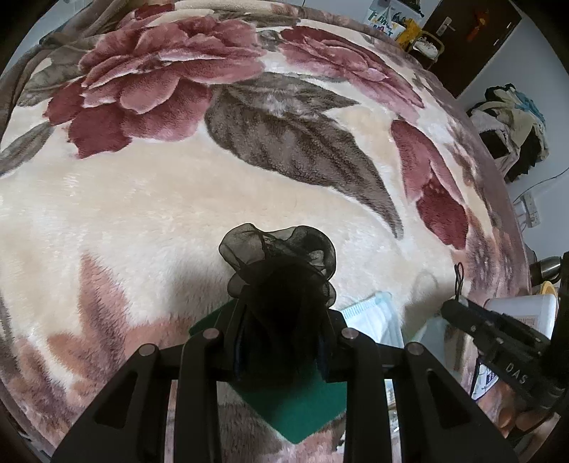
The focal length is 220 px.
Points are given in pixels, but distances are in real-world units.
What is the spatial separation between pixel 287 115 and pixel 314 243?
21.7 cm

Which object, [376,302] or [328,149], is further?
[328,149]

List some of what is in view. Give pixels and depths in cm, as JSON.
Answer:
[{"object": "black sheer organza scrunchie", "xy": [281, 264], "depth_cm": 12.0}, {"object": "dark green flat cloth", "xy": [295, 410], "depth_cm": 14.5}]

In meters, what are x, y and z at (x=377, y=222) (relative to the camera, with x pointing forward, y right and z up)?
(0.226, 0.102, 0.017)

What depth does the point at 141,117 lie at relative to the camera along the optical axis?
0.774 feet

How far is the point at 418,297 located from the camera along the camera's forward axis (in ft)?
0.67

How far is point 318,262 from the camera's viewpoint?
12.7 centimetres

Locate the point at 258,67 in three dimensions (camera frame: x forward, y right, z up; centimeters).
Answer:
(30.4, -4.5, 30.4)

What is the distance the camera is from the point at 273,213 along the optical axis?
19.8cm

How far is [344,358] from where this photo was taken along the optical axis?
7.0cm

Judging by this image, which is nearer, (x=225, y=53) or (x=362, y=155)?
(x=362, y=155)

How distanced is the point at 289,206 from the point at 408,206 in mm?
165

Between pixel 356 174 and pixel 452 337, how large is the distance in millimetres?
242

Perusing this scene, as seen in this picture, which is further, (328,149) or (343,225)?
(328,149)

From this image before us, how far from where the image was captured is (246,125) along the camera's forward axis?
253 millimetres

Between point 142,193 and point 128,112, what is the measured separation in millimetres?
188

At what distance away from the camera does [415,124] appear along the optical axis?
0.35 meters

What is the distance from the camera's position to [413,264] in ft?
0.71
